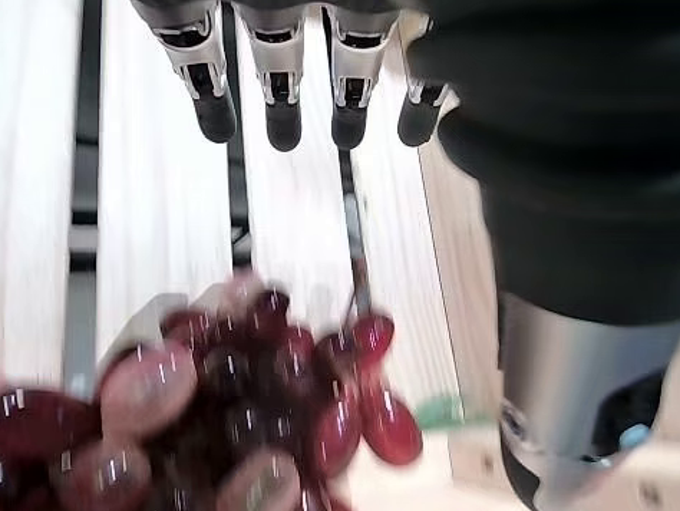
Q: Camera-to-spot at (411,208) range?
1) 30.2 cm
2) 64.2 cm
A: 1
Q: Tell me the distance between the spot at (411,208) and the spot at (93,15).
1) 21.0 cm
2) 38.2 cm
A: 1
Q: Which of the spot at (320,361) and the spot at (93,15) is at the greater distance from the camera?
1) the spot at (320,361)
2) the spot at (93,15)
A: 2
Q: which is nearer, the spot at (359,76) or the spot at (421,373)
1) the spot at (421,373)
2) the spot at (359,76)
A: 2
